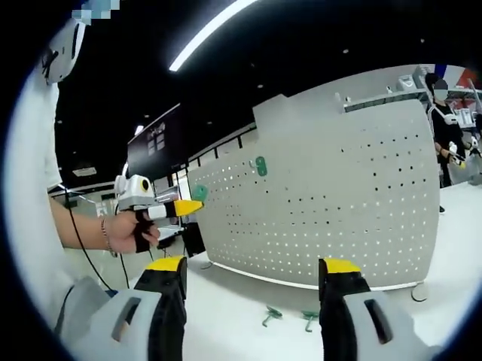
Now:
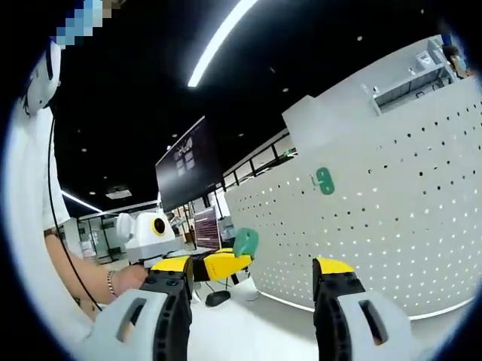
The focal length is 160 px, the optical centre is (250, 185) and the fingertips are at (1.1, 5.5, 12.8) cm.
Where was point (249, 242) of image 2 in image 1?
[202, 194]
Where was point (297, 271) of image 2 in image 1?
[245, 246]
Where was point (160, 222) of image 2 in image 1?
[146, 182]
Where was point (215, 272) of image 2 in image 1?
[179, 210]
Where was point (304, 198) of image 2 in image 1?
[246, 178]
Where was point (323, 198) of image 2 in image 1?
[260, 179]
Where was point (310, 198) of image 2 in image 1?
[250, 179]
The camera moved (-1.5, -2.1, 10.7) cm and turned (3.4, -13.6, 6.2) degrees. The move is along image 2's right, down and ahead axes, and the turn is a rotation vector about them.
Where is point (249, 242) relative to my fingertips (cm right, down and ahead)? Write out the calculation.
Same point in image 1: (202, 194)
Lens distortion: small
Corrected for the turn = (202, 194) rotated by (-3.4, 13.6, -6.2) degrees = (243, 206)
Parallax in y = 206 − 242 = -36 px
Pixels from centre = 206 − 185 = 21 px
Depth = (focal length × move down − pixels from centre × move ahead) ÷ parallax = (160 × (-2.1) − 21 × 10.7) ÷ (-36) = (-336 − 224.7) ÷ (-36) = -560.7 ÷ (-36) = 15.6 cm
Right of the camera ≈ 0.0 cm
Down from the camera ≈ 5.9 cm
From the fingertips = (right, down, depth) − fingertips = (0.0, 5.9, 15.6) − (1.1, 5.5, 12.8) = (-1.1, 0.4, 2.8) cm
Between the fingers? no
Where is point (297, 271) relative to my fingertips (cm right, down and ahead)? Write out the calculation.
Same point in image 1: (245, 246)
Lens distortion: too large to triangulate
Depth by eye ≈ 31.8 cm
Right of the camera ≈ 10.8 cm
Down from the camera ≈ 20.1 cm
From the fingertips = (right, down, depth) − fingertips = (10.8, 20.1, 31.8) − (1.1, 5.5, 12.8) = (9.7, 14.6, 19.0) cm
Between the fingers? no
